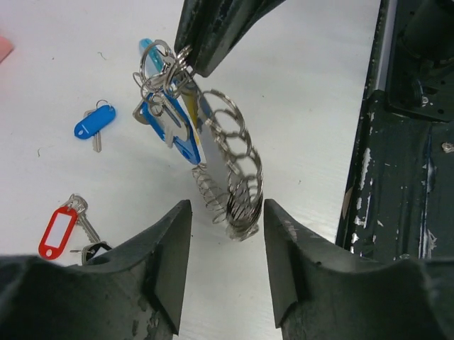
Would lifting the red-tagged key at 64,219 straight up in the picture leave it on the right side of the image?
No
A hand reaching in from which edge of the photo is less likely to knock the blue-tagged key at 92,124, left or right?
Right
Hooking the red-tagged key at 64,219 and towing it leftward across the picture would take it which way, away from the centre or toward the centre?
Away from the centre
